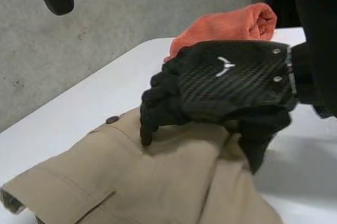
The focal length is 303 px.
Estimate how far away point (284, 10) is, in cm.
180.1
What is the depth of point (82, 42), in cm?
80.9
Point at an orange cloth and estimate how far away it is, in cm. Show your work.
Pixel: (226, 26)
Edge pixels: (173, 40), (276, 19)
Apparent size = √((276 − 173)² + (40 − 19)²) = 105 px
Real size ≈ 23.1 cm
Depth = focal length × real size / apparent size = 303 × 23.1 / 105 = 66.7 cm
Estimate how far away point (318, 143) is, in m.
0.352
